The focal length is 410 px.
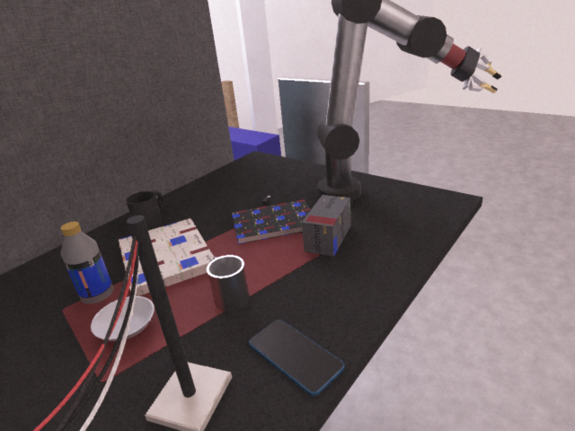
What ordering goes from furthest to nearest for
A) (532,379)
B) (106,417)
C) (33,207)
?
(532,379)
(33,207)
(106,417)

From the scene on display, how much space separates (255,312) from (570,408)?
4.483 feet

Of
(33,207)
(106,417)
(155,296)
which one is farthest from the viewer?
(33,207)

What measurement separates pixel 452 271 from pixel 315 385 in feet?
5.824

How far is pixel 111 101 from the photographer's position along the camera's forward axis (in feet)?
3.739

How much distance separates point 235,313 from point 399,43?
0.748 m

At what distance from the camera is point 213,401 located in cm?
55.6

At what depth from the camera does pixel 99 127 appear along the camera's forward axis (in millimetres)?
1129

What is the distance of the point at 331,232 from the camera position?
0.820 meters

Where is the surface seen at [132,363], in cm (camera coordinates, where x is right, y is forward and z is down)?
(-24.6, 64.6, 23.4)

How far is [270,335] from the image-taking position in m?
0.662

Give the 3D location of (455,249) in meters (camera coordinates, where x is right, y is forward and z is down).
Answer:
(0.952, 2.312, 0.191)

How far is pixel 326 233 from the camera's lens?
2.713 ft

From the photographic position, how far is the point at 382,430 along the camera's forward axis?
1422 millimetres

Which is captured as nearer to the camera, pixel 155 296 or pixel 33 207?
pixel 155 296

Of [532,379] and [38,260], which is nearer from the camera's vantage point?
[38,260]

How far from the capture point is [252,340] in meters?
0.656

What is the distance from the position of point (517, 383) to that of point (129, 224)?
5.366 ft

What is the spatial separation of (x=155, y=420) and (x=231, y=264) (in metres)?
0.289

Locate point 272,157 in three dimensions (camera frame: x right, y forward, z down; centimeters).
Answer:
(-5.1, 138.6, -19.7)

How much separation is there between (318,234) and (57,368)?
1.680 feet

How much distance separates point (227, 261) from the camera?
75.4cm

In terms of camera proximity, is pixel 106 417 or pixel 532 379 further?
pixel 532 379
